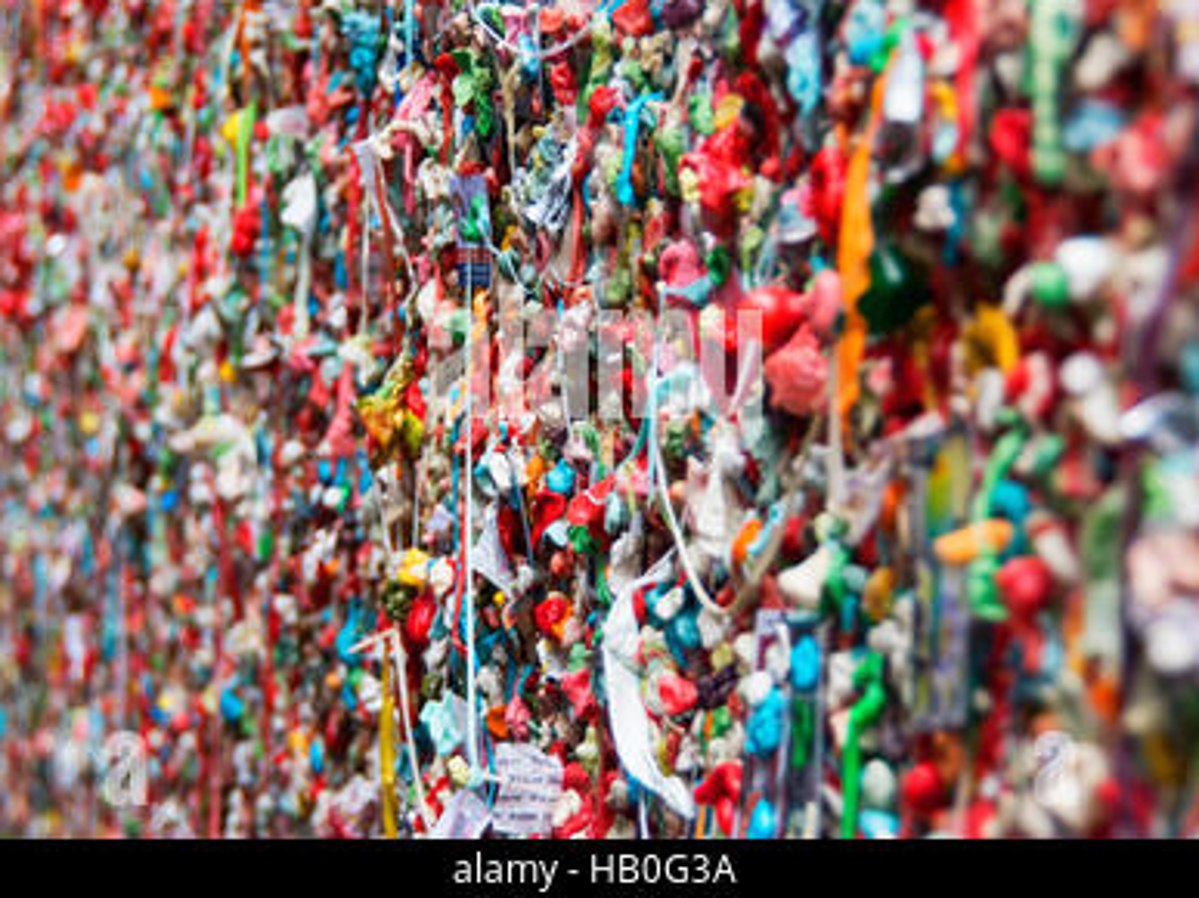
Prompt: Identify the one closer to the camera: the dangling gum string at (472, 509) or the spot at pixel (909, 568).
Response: The spot at pixel (909, 568)

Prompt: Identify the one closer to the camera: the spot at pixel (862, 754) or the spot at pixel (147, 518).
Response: The spot at pixel (862, 754)

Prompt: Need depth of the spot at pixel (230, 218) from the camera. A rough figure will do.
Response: Approximately 2.3 m

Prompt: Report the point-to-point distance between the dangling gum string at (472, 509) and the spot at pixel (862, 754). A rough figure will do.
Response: Approximately 0.5 m

